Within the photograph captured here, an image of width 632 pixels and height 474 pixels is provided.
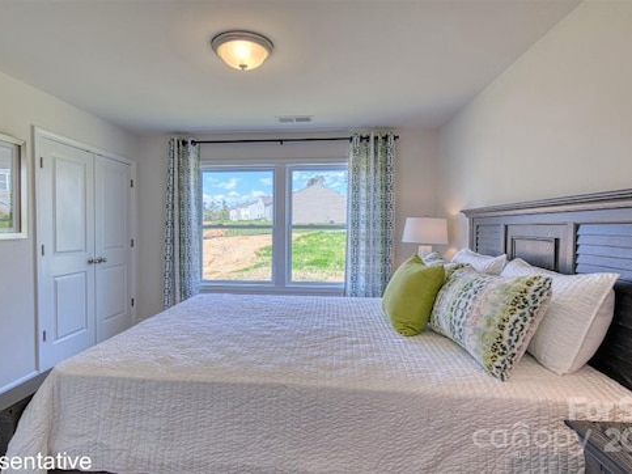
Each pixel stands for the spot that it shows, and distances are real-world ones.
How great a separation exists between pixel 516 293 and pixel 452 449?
0.62m

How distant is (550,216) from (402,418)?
4.31 ft

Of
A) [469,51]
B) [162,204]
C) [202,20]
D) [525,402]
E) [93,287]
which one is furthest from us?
[162,204]

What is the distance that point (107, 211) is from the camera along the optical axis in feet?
12.2

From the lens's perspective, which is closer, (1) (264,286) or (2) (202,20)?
(2) (202,20)

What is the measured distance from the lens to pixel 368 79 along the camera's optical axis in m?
2.68

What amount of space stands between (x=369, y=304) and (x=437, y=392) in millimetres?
1329

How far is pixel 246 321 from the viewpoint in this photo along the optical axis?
214 centimetres

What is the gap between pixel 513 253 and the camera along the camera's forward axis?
2361 millimetres

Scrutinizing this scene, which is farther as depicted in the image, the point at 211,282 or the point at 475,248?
the point at 211,282

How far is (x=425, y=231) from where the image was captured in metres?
3.49

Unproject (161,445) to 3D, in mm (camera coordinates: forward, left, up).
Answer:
(1321, 586, -788)

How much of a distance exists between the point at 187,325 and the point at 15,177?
6.23 ft

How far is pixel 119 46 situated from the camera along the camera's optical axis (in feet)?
6.82

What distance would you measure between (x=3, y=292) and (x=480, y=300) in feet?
10.3

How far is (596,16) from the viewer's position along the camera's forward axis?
1.75 m

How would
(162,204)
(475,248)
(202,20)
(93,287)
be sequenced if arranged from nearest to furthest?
(202,20) < (475,248) < (93,287) < (162,204)

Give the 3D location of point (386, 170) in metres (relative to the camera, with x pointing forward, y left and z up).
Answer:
(4.07, -0.76, 0.73)

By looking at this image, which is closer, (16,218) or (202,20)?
(202,20)

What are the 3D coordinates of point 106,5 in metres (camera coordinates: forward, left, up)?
(1.69, 1.03, 1.13)

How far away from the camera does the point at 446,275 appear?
206cm

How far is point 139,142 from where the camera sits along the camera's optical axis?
4.24 metres

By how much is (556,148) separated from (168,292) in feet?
12.7
